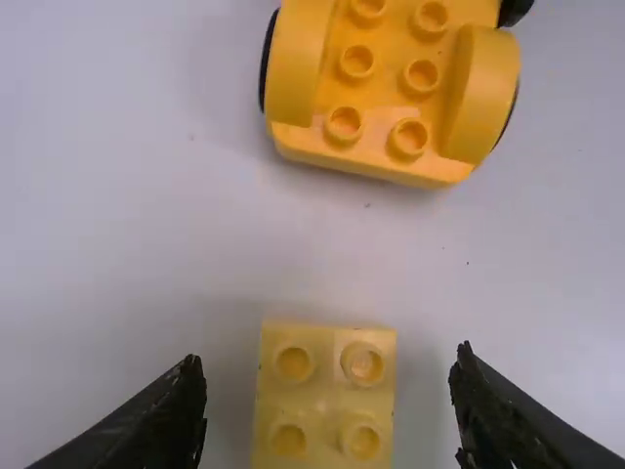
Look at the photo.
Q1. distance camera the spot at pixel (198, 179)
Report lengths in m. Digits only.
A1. 0.109

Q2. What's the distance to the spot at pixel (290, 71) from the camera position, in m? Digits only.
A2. 0.084

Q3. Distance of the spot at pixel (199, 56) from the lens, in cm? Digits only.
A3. 11.3

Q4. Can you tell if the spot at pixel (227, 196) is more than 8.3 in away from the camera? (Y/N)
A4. N

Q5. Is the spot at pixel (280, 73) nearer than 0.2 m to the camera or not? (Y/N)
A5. Y

